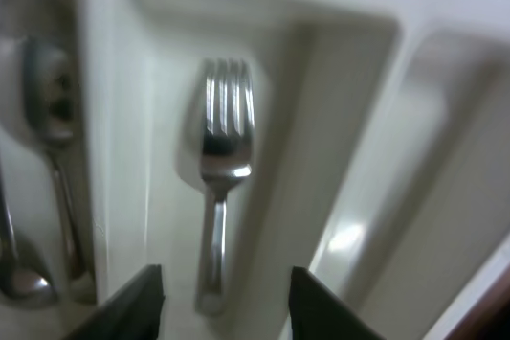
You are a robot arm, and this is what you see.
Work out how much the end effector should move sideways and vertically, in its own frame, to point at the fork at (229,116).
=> Right 0.3 cm, up 2.9 cm.
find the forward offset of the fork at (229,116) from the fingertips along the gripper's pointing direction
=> Approx. 8.1 cm.
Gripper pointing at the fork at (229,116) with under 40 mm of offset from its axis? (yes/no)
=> yes
